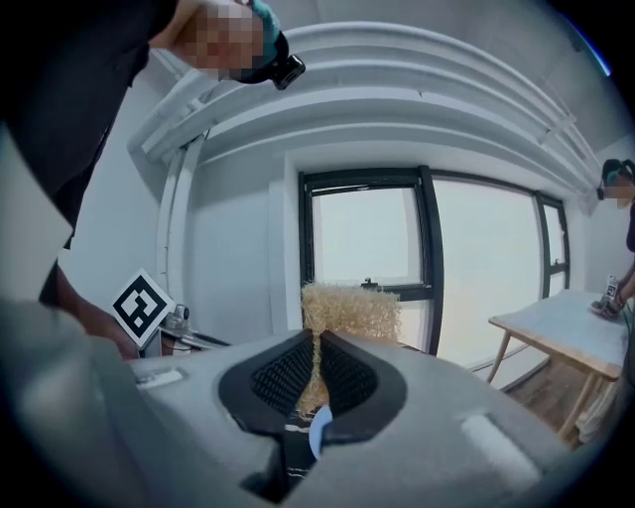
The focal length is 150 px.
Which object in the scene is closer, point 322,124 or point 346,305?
point 346,305

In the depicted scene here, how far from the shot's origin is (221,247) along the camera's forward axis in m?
0.82

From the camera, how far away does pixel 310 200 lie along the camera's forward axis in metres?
1.04

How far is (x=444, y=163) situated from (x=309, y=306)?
53.83 inches

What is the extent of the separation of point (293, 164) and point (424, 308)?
1348 millimetres

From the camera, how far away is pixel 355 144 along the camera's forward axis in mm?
743

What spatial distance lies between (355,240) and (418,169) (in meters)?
0.74

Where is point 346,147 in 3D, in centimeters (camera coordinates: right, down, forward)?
(16.3, -63.7, 77.0)

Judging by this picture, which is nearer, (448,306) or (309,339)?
(309,339)

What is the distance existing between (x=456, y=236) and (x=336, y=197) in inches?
38.00

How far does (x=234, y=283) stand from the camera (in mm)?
787

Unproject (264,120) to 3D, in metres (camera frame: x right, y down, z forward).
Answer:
(-0.349, -0.854, 0.732)

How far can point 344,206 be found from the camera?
1.06 metres

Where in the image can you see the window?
(367,228)

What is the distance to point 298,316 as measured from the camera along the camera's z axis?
35.44 inches

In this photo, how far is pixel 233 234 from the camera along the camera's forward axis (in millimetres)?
811

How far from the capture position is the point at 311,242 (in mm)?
1023

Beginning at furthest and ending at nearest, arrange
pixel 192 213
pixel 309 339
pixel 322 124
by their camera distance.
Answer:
pixel 192 213 > pixel 322 124 > pixel 309 339
